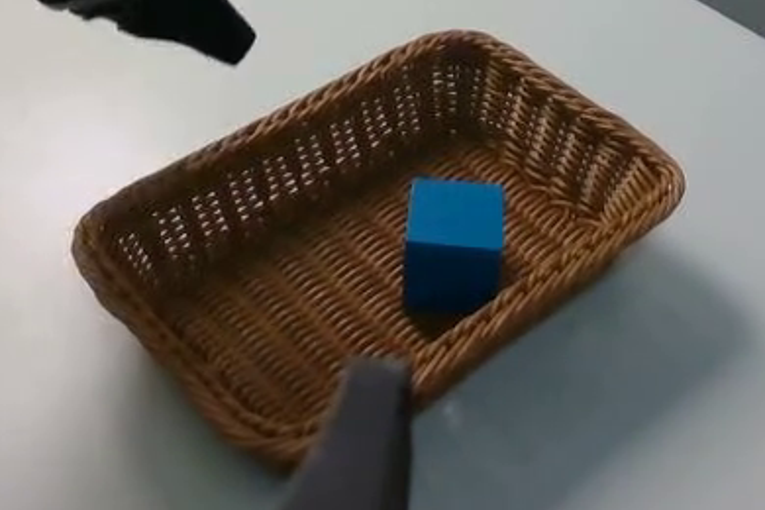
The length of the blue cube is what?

7.3 cm

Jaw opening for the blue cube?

5.1 cm

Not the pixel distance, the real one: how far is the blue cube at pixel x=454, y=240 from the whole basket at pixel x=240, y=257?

13.5 cm

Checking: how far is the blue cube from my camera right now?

62.3 cm

